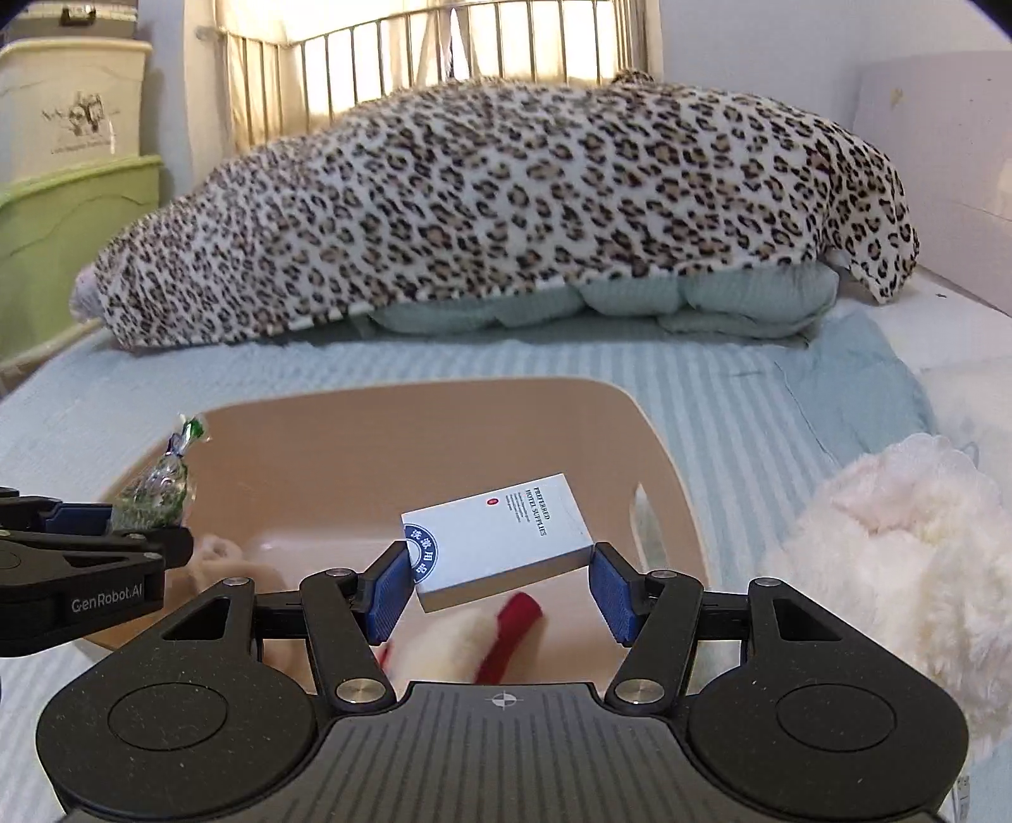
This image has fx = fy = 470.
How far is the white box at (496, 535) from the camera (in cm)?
14.7
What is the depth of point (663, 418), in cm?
43.1
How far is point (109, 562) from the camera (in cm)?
10.2
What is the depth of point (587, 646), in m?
0.243
